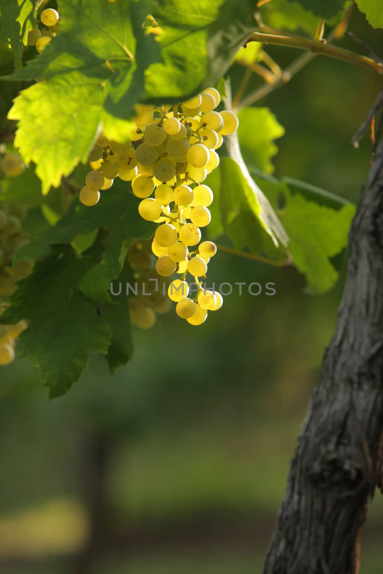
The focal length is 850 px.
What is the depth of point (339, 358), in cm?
52.8
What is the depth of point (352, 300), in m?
0.530
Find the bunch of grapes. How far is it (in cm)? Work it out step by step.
Pixel: (173, 184)
Endpoints: (160, 107), (188, 322)
Size in pixels = √((188 - 160)² + (322 - 107)²) = 217 px
Real size ≈ 14.0 cm
Distance = focal length · real size / size in pixels = 850 · 14.0 / 217 = 54.8 cm
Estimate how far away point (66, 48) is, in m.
0.502
